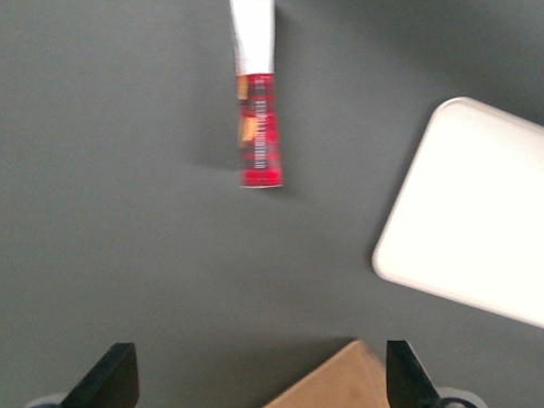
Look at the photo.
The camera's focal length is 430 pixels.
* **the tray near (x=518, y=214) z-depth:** 58.9cm
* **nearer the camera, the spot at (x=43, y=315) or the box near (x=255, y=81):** the box near (x=255, y=81)
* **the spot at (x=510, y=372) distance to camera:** 65.9cm
